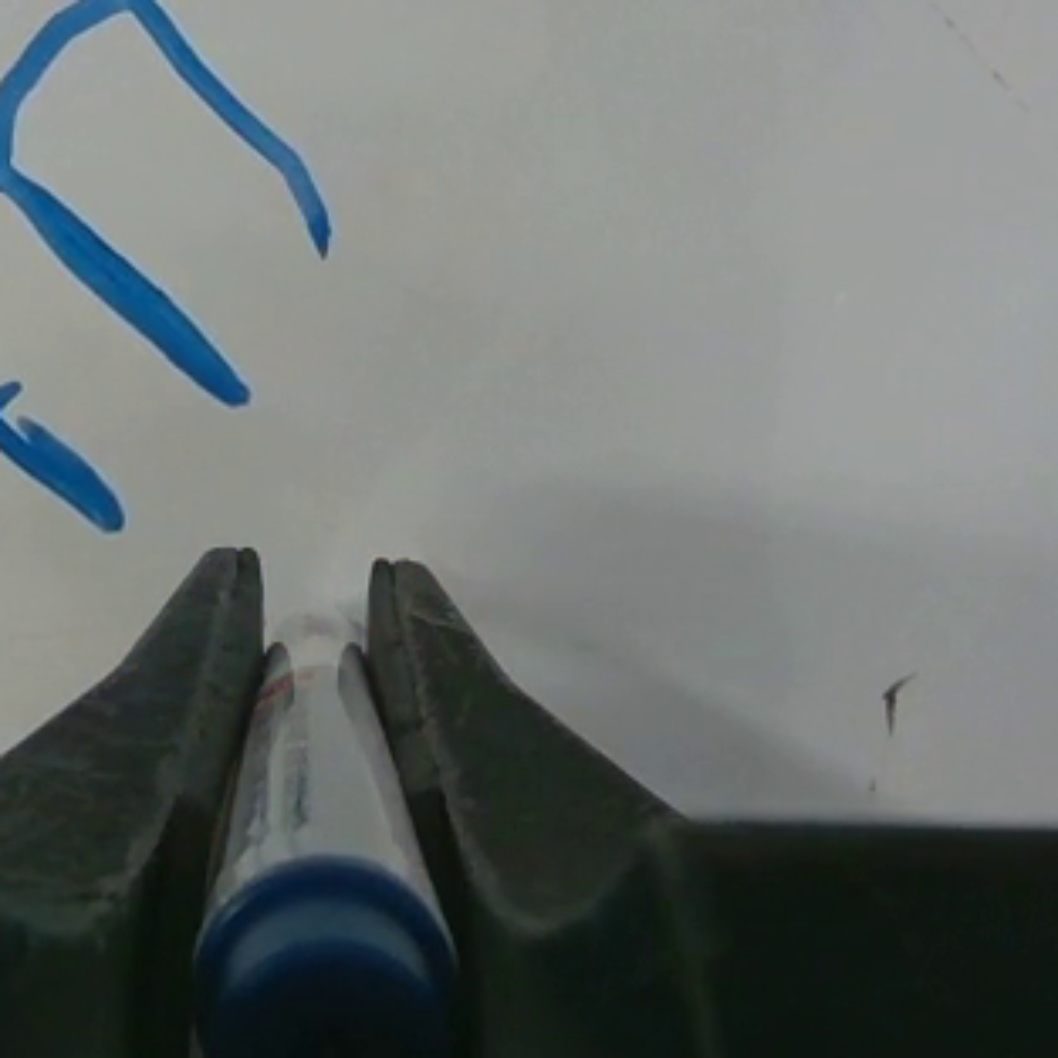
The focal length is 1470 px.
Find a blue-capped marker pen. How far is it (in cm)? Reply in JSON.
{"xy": [319, 951], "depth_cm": 6.8}
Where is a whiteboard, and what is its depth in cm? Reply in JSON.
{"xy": [846, 133], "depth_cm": 16.0}
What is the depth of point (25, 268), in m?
0.183
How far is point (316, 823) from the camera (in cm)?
7.9
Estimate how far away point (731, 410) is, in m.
0.169
